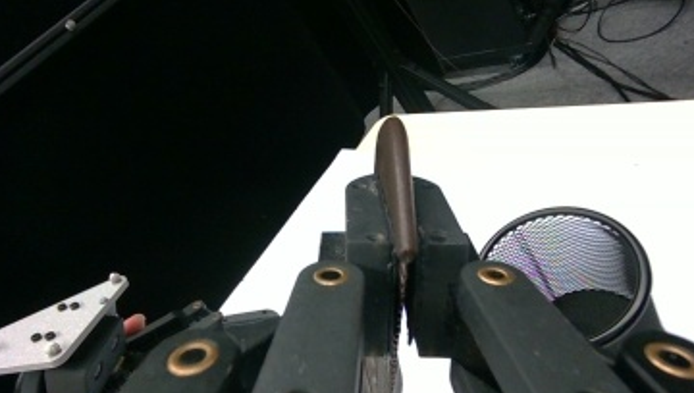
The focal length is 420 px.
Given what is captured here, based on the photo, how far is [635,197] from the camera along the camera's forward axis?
326 mm

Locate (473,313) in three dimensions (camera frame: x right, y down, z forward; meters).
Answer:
(0.020, 0.019, 0.067)

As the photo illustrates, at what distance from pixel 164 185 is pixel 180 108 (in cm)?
22.3

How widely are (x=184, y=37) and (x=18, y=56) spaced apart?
0.39 meters

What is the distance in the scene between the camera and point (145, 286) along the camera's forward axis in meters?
1.19

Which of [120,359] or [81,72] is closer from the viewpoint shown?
[120,359]

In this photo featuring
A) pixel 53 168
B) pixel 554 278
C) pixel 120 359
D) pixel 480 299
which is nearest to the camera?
pixel 480 299

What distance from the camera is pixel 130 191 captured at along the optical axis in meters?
1.13

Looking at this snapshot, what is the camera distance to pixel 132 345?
0.870 ft

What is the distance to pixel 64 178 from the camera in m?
1.03

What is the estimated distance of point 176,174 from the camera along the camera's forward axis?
1206 mm

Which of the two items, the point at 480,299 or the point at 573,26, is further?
the point at 573,26

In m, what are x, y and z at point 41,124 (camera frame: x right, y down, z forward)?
(-0.714, -0.169, 0.980)

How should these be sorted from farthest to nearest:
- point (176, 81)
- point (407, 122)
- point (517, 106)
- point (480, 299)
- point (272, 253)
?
1. point (517, 106)
2. point (176, 81)
3. point (407, 122)
4. point (272, 253)
5. point (480, 299)

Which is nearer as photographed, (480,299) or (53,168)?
(480,299)

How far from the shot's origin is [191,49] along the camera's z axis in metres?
1.19

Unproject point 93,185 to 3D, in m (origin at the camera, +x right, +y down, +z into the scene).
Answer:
(-0.644, -0.027, 1.070)

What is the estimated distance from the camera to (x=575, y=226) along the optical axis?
0.24 m

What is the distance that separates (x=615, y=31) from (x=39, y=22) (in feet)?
5.66

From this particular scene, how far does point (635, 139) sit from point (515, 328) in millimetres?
412

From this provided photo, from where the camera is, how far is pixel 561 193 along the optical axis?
1.211 feet

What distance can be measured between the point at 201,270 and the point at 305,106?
652 mm

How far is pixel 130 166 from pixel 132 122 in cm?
11.8
